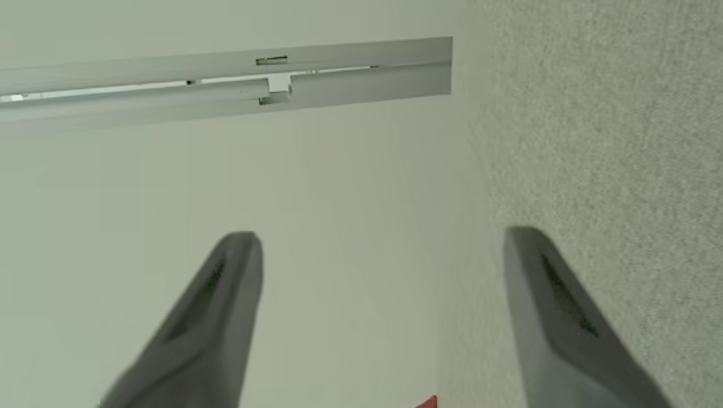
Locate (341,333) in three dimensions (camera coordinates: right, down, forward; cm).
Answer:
(-3.0, 19.7, 101.4)

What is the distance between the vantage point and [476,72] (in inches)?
14.03

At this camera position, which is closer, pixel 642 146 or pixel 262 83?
pixel 642 146

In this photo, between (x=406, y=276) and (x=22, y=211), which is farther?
(x=406, y=276)

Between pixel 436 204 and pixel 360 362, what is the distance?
0.313 m

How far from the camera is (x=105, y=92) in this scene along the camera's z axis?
750mm

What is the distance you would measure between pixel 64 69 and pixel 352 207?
386mm

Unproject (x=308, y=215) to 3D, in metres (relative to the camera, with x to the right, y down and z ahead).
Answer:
(-0.070, 0.016, 0.881)

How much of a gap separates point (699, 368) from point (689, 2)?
100 millimetres

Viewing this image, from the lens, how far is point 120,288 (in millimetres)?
909

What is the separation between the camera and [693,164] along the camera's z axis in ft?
0.582

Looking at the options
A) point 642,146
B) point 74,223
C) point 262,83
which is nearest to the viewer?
point 642,146

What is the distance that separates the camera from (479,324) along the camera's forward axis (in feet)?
1.301

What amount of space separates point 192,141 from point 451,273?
1.454 feet

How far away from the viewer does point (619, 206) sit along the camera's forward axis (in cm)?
21.6

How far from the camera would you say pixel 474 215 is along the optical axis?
38.8 centimetres

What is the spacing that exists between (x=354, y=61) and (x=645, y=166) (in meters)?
0.596

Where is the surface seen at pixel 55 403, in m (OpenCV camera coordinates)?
(-0.470, 0.307, 1.016)

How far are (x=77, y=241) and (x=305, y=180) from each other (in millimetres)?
306

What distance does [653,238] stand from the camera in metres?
0.200

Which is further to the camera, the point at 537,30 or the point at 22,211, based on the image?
the point at 22,211

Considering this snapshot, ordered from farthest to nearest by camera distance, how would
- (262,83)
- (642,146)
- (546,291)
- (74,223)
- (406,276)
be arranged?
(406,276) > (74,223) > (262,83) > (642,146) > (546,291)

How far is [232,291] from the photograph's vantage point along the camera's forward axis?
0.098 metres
